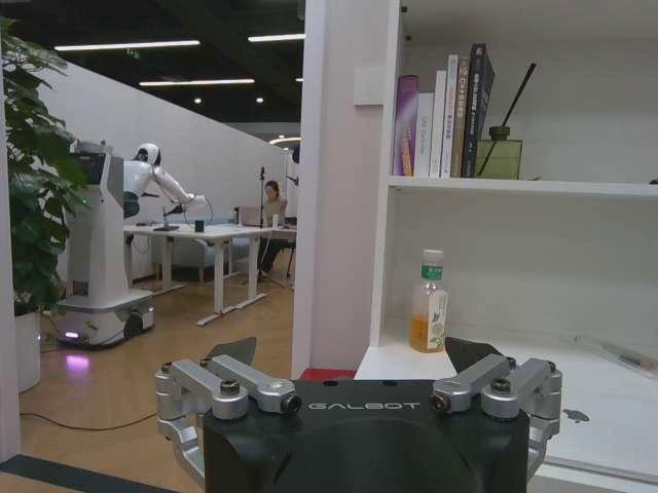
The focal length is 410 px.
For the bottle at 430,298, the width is 6.4 cm.
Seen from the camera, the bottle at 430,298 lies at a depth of 78.8 cm.
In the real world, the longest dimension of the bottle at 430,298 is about 20.4 cm.
